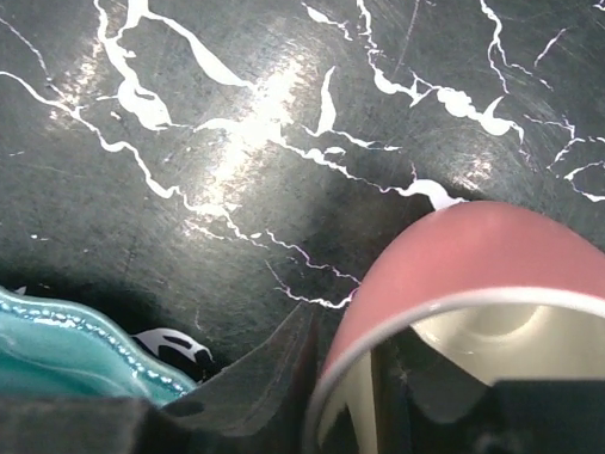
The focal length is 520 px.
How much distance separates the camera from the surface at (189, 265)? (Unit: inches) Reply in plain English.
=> From the lens, the surface at (189, 265) is about 7.8 in away.
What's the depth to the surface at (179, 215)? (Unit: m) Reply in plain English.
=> In this image, the depth of the surface at (179, 215) is roughly 0.196 m.
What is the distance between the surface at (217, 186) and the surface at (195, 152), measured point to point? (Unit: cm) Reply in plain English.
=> Going straight from the surface at (217, 186) to the surface at (195, 152) covers 1.5 cm.
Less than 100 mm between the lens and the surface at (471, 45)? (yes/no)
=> No
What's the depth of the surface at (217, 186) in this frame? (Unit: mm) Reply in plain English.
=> The distance from the camera to the surface at (217, 186) is 194 mm.
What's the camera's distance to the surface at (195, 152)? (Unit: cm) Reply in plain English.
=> The surface at (195, 152) appears at a camera distance of 19.2 cm.
